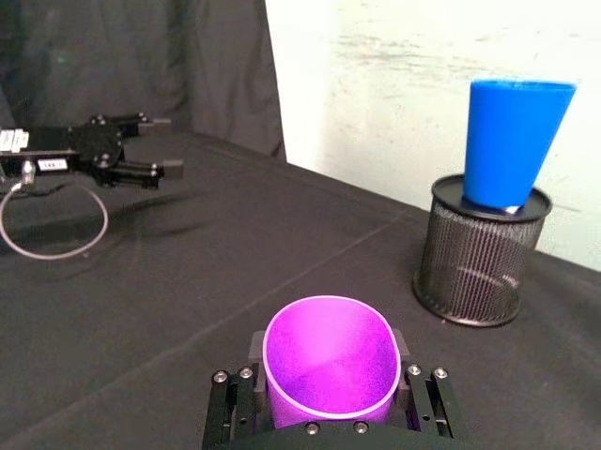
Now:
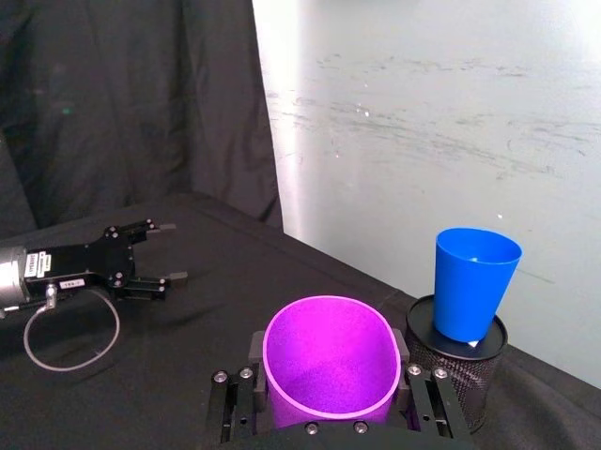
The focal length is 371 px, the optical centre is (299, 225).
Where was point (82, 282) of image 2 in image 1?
[64, 164]
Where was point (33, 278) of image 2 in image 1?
[7, 153]
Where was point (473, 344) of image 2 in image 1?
[510, 211]
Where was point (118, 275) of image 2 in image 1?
[105, 156]
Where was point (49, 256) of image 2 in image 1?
[26, 134]
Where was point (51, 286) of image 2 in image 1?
[28, 163]
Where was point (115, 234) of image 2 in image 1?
[102, 122]
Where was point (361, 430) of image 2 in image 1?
on the gripper
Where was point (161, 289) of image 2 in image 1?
[153, 173]
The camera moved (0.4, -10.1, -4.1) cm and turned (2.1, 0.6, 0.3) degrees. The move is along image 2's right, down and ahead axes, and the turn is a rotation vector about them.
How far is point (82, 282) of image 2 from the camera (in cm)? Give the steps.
In image 1: (64, 164)
Lens distortion: small
Corrected for the turn = (64, 164) rotated by (-2.1, -0.6, -0.3) degrees = (60, 179)
Disparity in y = 179 - 282 = -103 px
Pixels from centre = 179 - 225 = -46 px
Depth = (focal length * move down - pixels from centre * move ahead) / disparity = (371 * (-10.1) - (-46) * (-4.1)) / (-103) = (-3747.1 - 188.6) / (-103) = -3935.7 / (-103) = 38.2 cm
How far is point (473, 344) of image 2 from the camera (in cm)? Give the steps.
In image 1: (510, 211)
Lens distortion: small
Corrected for the turn = (510, 211) rotated by (-2.1, -0.6, -0.3) degrees = (505, 224)
Disparity in y = 224 - 344 = -120 px
Pixels from centre = 224 - 225 = -1 px
Depth = (focal length * move down - pixels from centre * move ahead) / disparity = (371 * (-10.1) - (-1) * (-4.1)) / (-120) = (-3747.1 - 4.1) / (-120) = -3751.2 / (-120) = 31.3 cm
